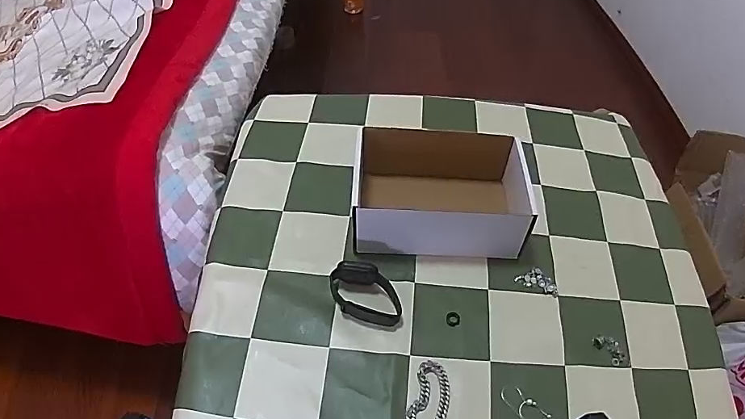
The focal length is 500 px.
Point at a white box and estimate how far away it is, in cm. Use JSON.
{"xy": [428, 191], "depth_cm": 56.9}
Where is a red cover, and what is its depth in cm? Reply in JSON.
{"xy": [33, 220], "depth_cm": 56.4}
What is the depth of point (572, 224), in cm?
54.4
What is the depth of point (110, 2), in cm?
78.5
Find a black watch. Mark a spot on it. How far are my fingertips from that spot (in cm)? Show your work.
Where the fingertips would meet: pixel (361, 400), depth ≈ 13.1 cm
Black watch: pixel (360, 274), depth ≈ 47.7 cm
Ahead = object depth - fingertip depth = 47.7 - 13.1 = 34.6 cm
Right of the fingertips ≈ -0.1 cm
Down from the fingertips ≈ -3.1 cm
Total distance = √(ahead² + right² + down²) = √(34.6² + (-0.1)² + (-3.1)²) = 34.7 cm
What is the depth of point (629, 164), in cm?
60.9
